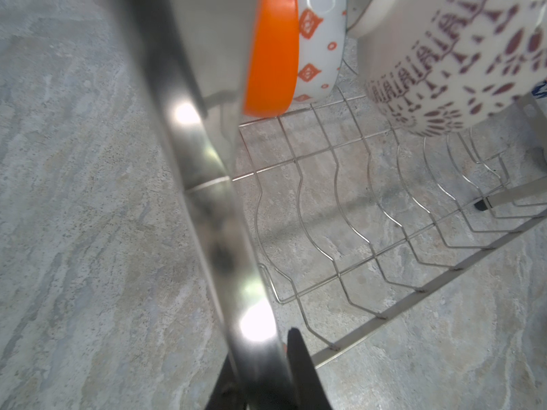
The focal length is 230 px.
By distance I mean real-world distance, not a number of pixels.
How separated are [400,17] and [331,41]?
32 millimetres

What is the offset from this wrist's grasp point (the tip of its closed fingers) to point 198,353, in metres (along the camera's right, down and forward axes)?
(-0.054, 0.053, 0.078)

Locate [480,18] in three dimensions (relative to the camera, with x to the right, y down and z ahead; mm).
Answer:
(69, -58, 80)

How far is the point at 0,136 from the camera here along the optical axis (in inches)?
6.88

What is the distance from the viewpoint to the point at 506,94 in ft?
0.297

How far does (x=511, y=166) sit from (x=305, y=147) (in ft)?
0.984

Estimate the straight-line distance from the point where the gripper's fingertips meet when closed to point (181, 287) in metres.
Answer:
0.112

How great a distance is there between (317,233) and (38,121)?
10.06 inches

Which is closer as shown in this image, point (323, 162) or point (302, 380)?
point (302, 380)

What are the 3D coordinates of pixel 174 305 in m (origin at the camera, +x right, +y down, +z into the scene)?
(-0.078, 0.073, 0.175)

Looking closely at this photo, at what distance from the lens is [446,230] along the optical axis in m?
0.266

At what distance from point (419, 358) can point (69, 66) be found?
407mm

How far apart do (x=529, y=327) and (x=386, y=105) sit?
31.4cm

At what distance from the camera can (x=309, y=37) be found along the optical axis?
114 mm

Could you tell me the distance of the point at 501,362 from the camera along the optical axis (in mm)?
238

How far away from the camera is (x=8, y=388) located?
13.9 centimetres

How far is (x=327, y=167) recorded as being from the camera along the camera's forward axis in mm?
246

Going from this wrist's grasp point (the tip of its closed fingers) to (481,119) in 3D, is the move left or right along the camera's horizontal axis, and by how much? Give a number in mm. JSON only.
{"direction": "right", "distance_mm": 91}

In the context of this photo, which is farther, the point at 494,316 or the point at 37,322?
the point at 494,316

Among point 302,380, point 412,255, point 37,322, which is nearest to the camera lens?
point 302,380

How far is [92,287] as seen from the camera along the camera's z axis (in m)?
0.165

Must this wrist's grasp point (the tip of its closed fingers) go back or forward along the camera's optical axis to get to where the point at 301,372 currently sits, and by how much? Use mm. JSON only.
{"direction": "back", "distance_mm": 23}

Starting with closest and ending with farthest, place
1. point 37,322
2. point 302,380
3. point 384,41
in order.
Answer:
point 302,380, point 384,41, point 37,322

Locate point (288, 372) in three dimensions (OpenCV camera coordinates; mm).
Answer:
(4, 45, 65)

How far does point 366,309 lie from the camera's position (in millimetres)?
215

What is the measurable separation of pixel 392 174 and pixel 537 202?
0.226m

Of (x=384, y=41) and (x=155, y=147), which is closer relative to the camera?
(x=384, y=41)
